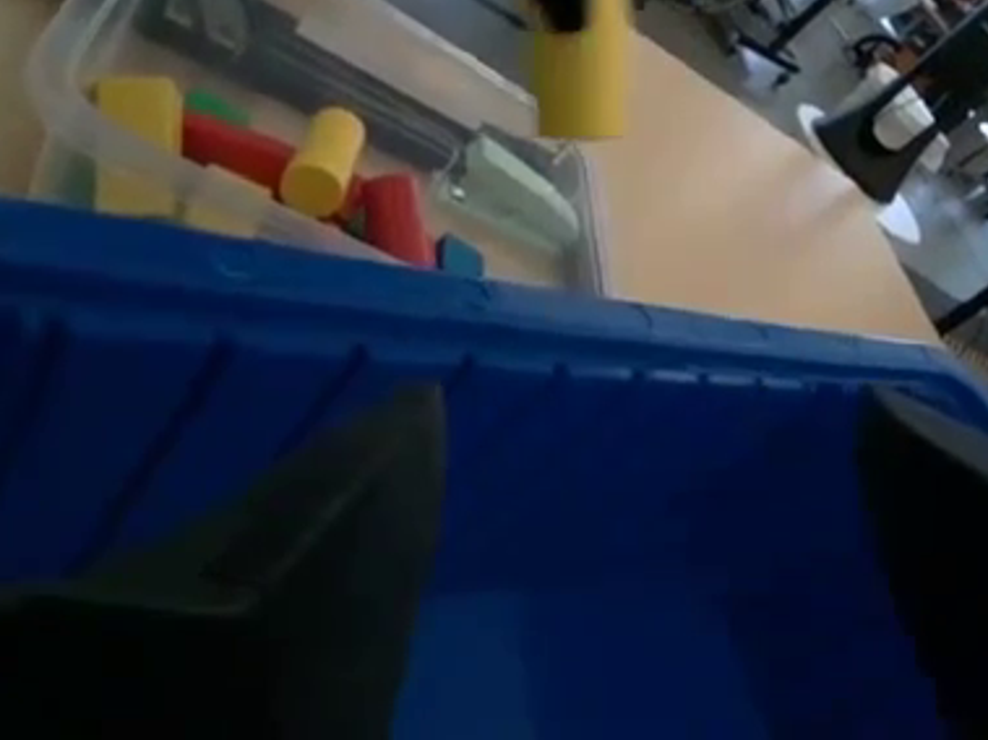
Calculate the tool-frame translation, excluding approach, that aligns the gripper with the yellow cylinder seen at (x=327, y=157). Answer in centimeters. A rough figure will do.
The alignment correction needed for the yellow cylinder seen at (x=327, y=157) in gripper coordinates is 13 centimeters to the left and 4 centimeters down.
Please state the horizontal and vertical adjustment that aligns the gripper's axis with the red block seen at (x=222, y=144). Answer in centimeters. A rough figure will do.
The alignment correction needed for the red block seen at (x=222, y=144) in the end effector's frame is 18 centimeters to the left and 3 centimeters down.
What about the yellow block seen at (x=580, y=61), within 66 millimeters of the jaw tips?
No.
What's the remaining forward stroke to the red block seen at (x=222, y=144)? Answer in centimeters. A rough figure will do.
Depth-wise, along the approach, the red block seen at (x=222, y=144) lies in front of the fingers by 31 centimeters.
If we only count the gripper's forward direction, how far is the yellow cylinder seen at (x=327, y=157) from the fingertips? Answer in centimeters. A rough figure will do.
Along the gripper's pointing direction, the yellow cylinder seen at (x=327, y=157) lies ahead of the fingertips by 31 centimeters.
